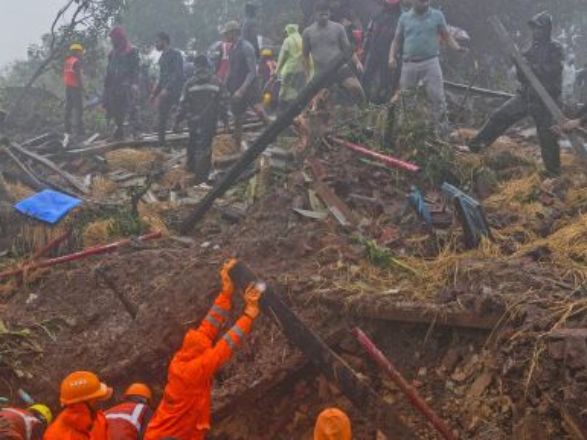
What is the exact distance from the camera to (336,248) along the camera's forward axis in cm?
792

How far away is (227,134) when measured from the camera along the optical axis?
1321 centimetres

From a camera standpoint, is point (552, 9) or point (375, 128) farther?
point (552, 9)

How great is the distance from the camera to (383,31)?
12.2 meters

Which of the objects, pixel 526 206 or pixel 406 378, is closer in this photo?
pixel 406 378

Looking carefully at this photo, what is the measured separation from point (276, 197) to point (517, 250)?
296 cm

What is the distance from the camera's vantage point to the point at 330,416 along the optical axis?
413cm

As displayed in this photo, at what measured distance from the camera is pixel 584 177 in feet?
31.6

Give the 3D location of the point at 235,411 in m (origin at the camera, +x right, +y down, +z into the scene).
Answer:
(-0.52, 1.71, 6.45)

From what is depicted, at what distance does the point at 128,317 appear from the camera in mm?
7838

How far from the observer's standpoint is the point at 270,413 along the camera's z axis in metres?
6.49

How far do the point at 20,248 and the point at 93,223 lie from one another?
112 centimetres

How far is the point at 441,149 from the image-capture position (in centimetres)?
975

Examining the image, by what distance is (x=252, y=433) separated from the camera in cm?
644

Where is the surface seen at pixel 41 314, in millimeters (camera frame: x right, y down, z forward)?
(-2964, 1113, 8312)

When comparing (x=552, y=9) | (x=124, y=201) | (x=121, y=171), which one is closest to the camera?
(x=124, y=201)

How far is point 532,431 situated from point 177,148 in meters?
9.58

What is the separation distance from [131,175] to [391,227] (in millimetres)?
5679

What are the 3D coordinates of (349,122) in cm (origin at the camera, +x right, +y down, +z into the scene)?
(74, -134, 1049)

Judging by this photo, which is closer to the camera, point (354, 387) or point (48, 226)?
point (354, 387)

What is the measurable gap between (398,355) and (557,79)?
524 centimetres

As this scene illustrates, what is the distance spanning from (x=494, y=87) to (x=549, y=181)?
8569mm

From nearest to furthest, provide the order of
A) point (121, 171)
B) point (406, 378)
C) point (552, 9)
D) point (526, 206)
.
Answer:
point (406, 378), point (526, 206), point (121, 171), point (552, 9)
